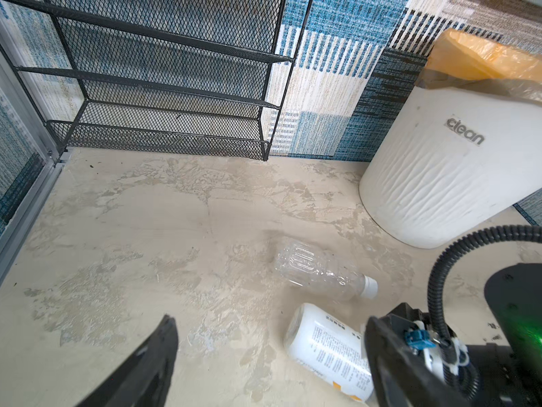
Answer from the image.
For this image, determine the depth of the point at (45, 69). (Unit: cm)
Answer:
34.6
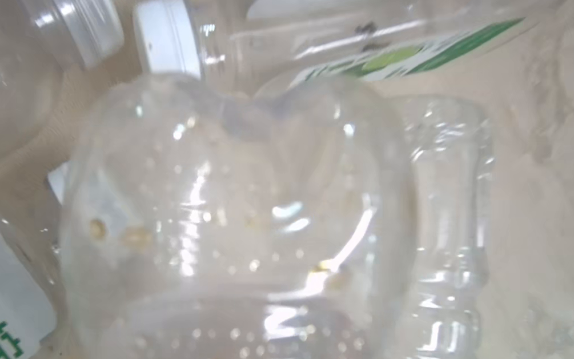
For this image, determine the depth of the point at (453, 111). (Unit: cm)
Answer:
21.2
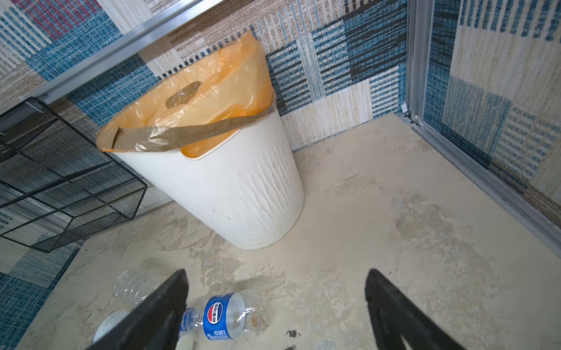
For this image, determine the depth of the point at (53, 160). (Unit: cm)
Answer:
55.0
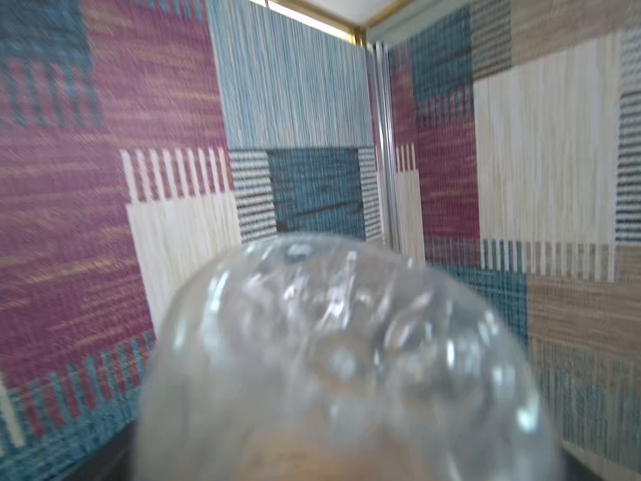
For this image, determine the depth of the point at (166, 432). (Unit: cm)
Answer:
8.0
